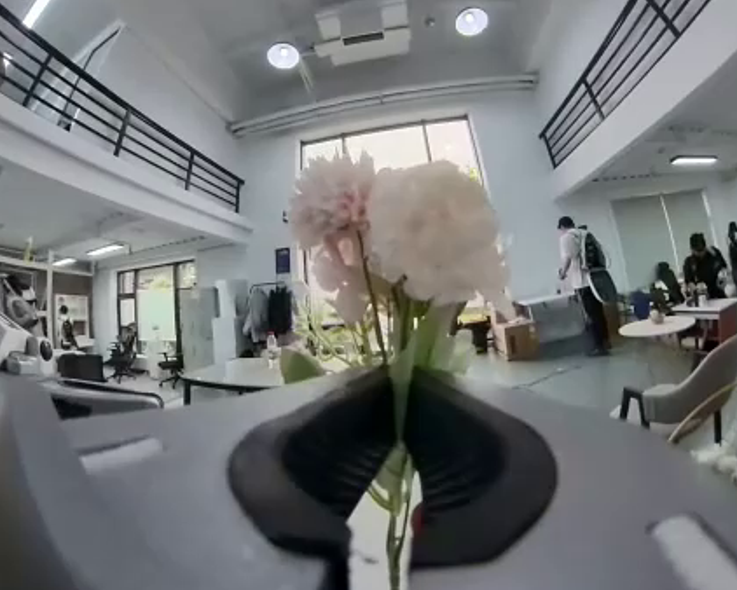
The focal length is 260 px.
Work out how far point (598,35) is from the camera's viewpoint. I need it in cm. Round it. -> Roughly 150 cm from the viewpoint.
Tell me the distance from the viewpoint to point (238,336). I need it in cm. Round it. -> Maybe 472 cm.
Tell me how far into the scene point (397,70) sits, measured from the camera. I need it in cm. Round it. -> 395 cm, roughly.
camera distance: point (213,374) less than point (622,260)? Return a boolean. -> True
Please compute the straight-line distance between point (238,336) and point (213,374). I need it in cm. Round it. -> Estimated: 325 cm.
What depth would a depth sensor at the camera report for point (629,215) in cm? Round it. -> Maybe 335 cm.
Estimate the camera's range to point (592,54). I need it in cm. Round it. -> Its depth is about 176 cm.
